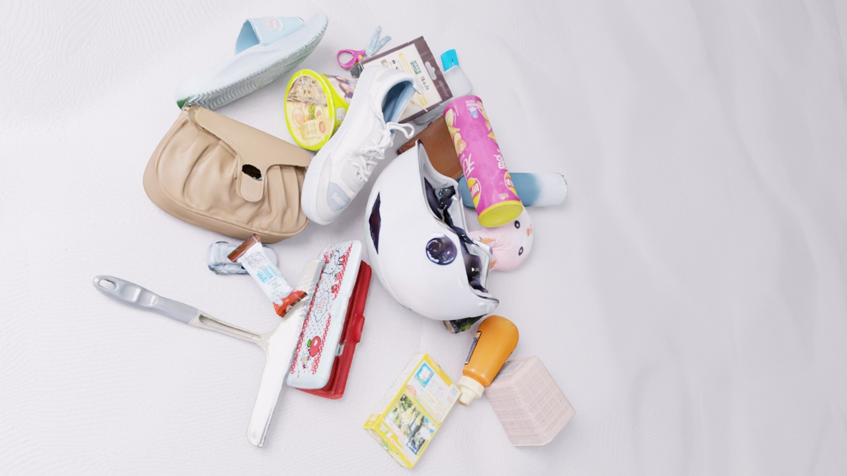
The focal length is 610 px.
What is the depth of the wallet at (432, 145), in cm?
101.7
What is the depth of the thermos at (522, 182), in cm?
107.2
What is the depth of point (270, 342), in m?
0.713
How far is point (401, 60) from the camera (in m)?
0.942
